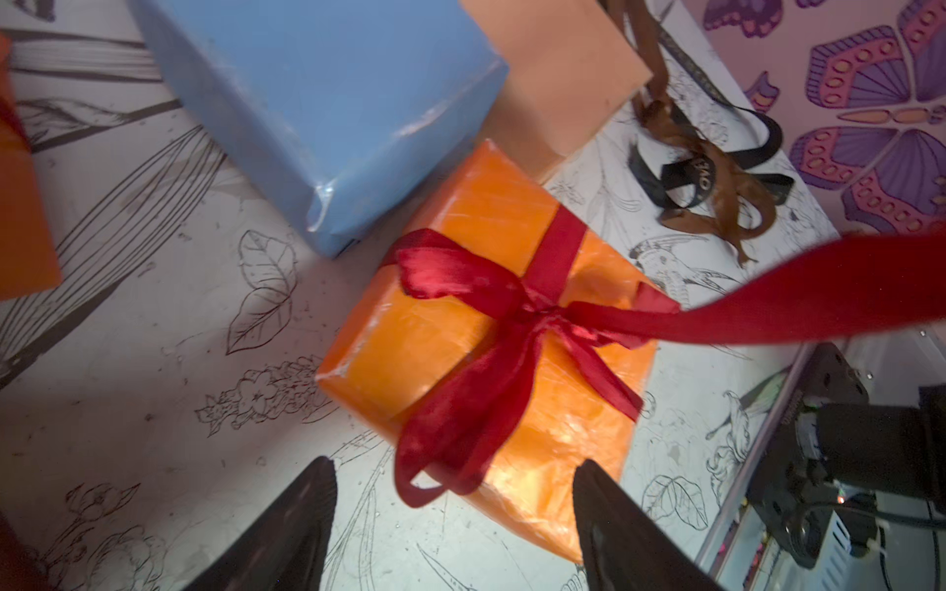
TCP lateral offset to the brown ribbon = Right by 281mm
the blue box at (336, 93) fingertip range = 147mm
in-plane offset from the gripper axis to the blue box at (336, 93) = Left by 51mm, up by 94mm
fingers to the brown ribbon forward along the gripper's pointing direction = 280mm
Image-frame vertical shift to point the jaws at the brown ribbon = Up
